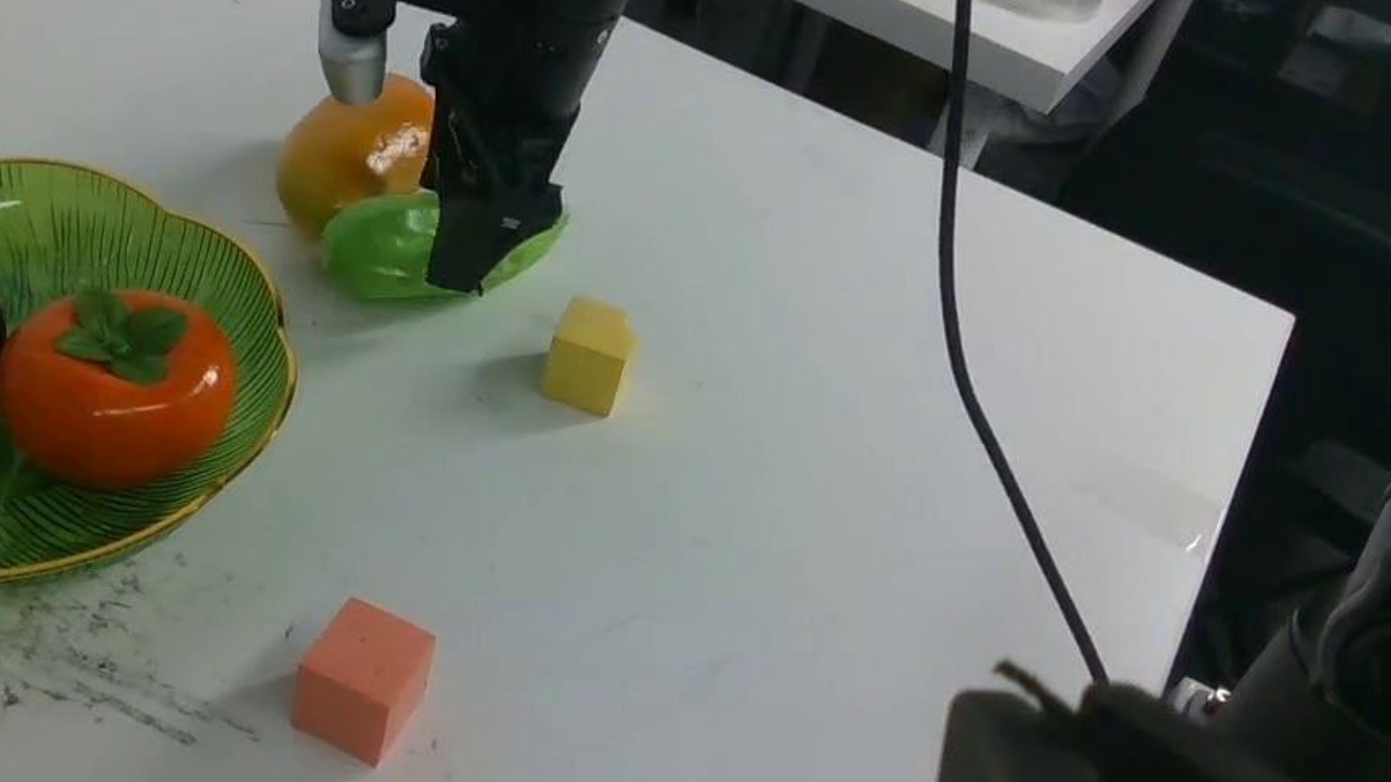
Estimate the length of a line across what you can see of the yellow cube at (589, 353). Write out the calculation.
Actual size: about 5.1 cm
Edges: (572, 405), (606, 305)
Apparent size = sqrt((606 - 572)^2 + (405 - 305)^2) = 106 px
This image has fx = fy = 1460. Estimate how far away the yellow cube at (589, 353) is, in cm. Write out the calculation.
Depth = focal length * actual size / apparent size = 1460 * 5.1 / 106 = 70.2 cm
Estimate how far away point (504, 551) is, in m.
0.620
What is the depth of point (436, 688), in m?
0.556
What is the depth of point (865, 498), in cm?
69.7
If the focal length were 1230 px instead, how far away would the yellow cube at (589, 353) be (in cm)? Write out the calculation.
Depth = focal length * actual size / apparent size = 1230 * 5.1 / 106 = 59.2 cm
